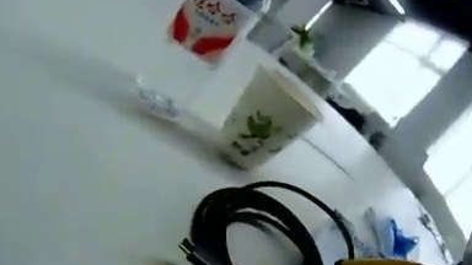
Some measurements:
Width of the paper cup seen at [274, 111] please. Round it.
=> 6 centimeters.
